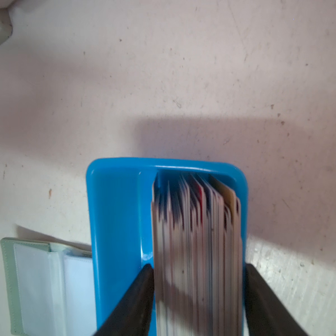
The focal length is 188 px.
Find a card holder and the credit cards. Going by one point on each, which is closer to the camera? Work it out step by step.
Card holder: at (34, 279), depth ~ 18.7 cm
Credit cards: at (195, 227), depth ~ 8.2 cm
Depths: 8.2 < 18.7
Closer: credit cards
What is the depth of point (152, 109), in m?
0.14
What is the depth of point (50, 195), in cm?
18.1
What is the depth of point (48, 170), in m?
0.18
